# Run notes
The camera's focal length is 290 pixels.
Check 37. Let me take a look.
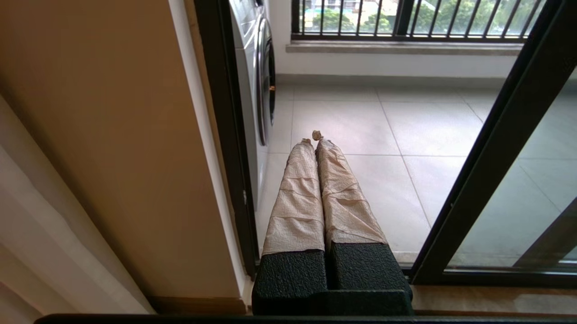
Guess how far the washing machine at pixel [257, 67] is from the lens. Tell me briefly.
92.7 centimeters or so.
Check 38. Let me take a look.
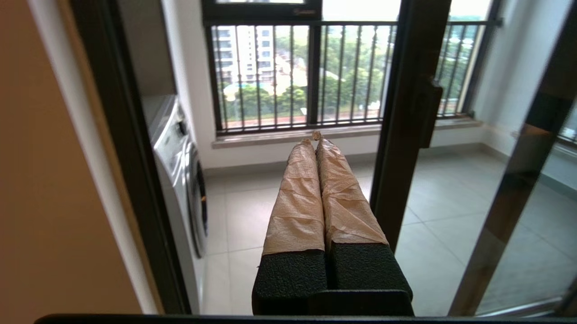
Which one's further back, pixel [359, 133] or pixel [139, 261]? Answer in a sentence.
I'd go with pixel [359, 133].
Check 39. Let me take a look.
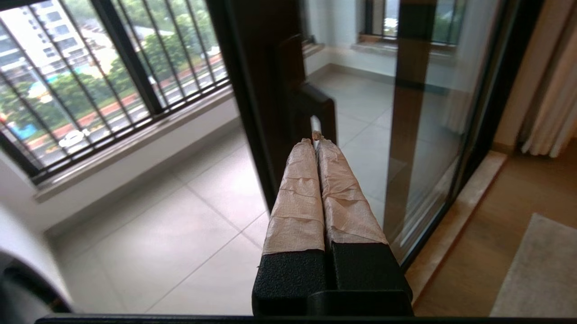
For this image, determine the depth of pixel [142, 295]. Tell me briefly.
Around 134.3 centimeters.
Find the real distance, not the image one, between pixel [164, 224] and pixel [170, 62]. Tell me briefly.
Close to 102.2 centimeters.
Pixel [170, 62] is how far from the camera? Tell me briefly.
186.8 centimeters, roughly.
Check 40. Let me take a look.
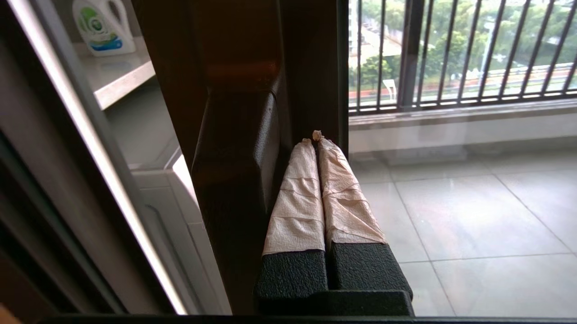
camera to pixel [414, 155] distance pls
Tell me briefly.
Looks like 182.1 centimeters.
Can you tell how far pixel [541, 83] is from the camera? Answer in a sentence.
It's 165.6 centimeters away.
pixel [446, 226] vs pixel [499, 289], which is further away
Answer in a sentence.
Pixel [446, 226] is further.
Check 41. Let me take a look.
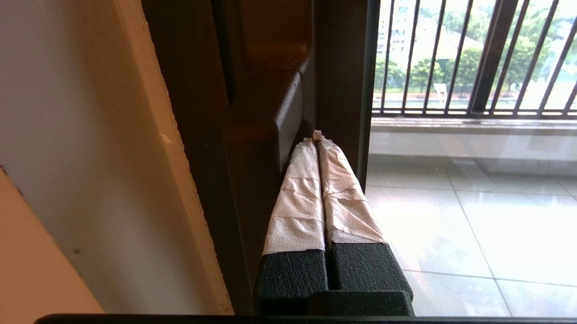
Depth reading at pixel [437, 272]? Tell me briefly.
122.1 centimeters, roughly.
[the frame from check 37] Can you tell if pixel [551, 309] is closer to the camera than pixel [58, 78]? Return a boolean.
False
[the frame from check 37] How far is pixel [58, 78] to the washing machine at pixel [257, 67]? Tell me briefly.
Best guess: 58.8 centimeters.
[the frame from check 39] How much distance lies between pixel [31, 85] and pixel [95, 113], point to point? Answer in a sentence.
They're about 30.6 centimeters apart.
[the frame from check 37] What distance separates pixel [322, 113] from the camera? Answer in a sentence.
It's about 186.5 centimeters away.
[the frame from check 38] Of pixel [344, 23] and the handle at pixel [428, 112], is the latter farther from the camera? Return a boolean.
False
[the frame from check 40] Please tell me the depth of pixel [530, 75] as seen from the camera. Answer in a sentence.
It's 164.8 centimeters away.
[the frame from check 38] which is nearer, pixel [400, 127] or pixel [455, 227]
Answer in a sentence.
Pixel [400, 127] is closest.
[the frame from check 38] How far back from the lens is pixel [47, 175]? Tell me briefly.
35.7 centimeters.
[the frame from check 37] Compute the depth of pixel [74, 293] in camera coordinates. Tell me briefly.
Around 55.8 centimeters.
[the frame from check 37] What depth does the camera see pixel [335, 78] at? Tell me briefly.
214.4 centimeters or so.
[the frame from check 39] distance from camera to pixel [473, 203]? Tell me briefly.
153.5 centimeters or so.
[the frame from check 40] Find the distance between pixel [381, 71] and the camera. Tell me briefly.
Maybe 173.4 centimeters.
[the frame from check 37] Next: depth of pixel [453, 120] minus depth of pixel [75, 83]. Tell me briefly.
By about 139.6 centimeters.
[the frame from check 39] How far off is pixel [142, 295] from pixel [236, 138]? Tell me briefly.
Roughly 126.2 centimeters in a straight line.
